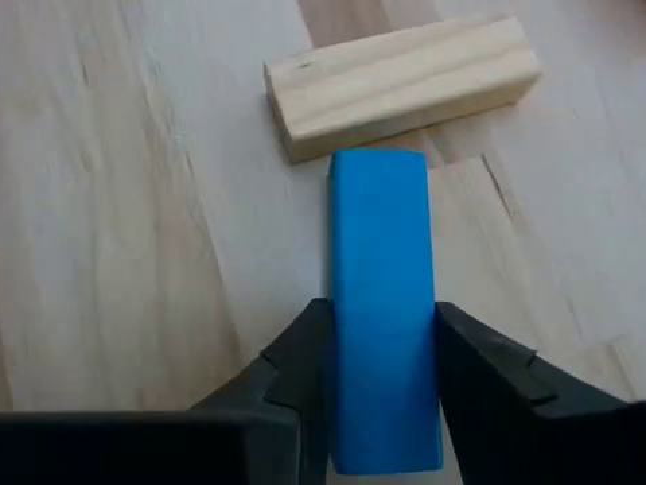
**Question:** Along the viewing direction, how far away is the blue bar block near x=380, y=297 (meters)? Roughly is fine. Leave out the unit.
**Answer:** 0.10

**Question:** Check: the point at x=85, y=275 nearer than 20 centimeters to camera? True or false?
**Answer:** true

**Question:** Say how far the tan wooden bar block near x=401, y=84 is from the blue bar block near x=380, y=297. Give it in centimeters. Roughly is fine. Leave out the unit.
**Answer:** 6

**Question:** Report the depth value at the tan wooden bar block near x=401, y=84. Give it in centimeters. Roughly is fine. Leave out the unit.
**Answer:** 11

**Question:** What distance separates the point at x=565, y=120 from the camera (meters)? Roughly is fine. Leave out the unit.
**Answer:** 0.13

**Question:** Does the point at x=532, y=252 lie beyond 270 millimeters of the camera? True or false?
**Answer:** false

